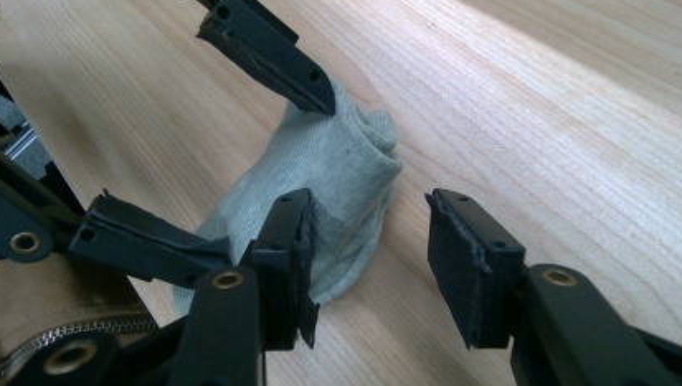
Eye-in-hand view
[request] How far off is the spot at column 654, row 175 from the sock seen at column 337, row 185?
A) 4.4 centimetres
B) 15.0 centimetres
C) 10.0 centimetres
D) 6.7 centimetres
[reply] C
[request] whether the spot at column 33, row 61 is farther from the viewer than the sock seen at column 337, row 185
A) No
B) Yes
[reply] B
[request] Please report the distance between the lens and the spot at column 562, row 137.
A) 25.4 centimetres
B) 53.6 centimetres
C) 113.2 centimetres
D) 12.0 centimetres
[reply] D
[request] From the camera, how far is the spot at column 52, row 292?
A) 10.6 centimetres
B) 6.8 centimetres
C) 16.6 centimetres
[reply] C
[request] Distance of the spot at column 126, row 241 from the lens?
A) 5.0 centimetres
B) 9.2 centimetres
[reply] B
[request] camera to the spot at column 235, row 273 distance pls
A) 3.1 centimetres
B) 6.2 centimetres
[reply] B
